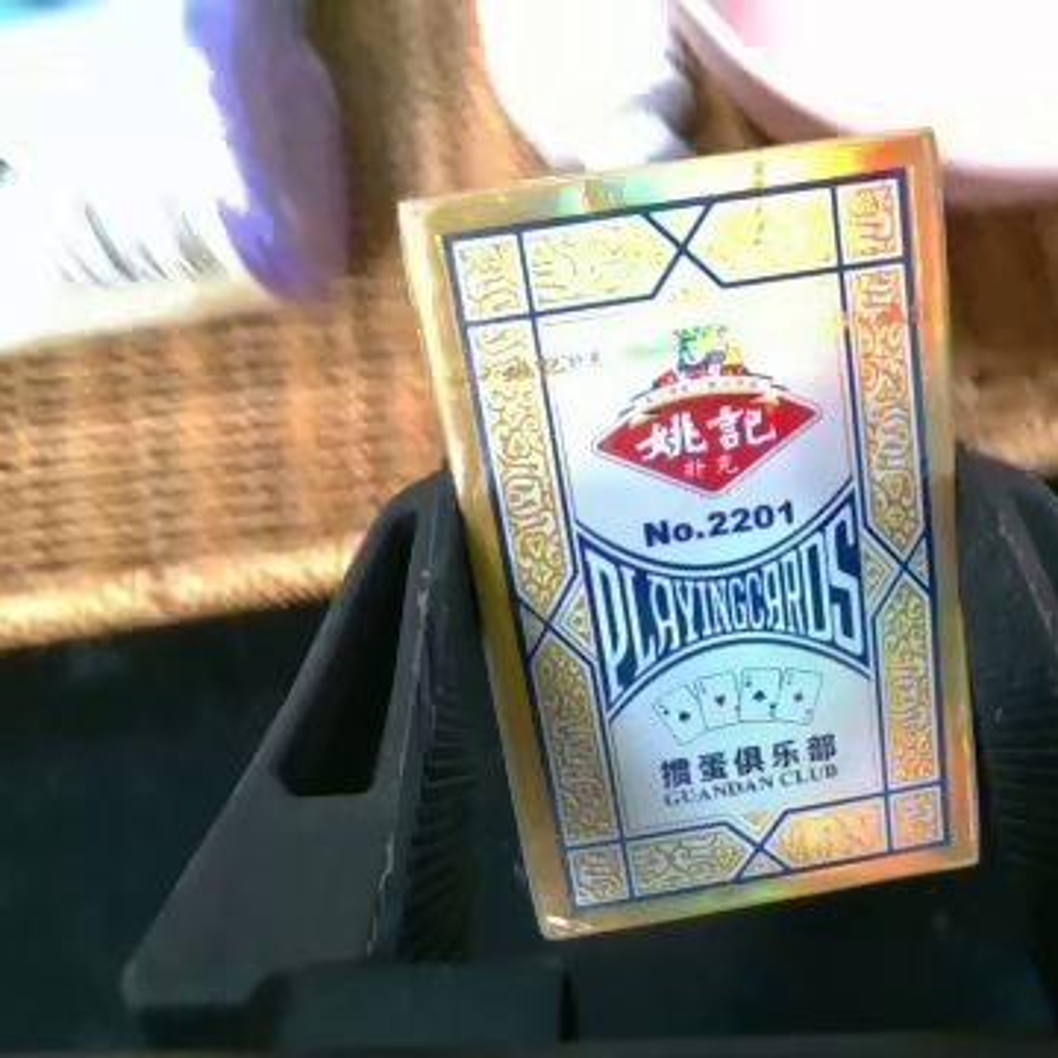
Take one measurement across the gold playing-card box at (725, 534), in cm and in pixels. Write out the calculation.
Physical span ≈ 8.9 cm
Edge pixels: (663, 166), (787, 899)
Span in pixels = √((787 − 663)² + (899 − 166)²) = 743 px
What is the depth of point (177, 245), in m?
0.183
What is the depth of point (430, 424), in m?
0.235
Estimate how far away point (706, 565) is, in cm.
10.9
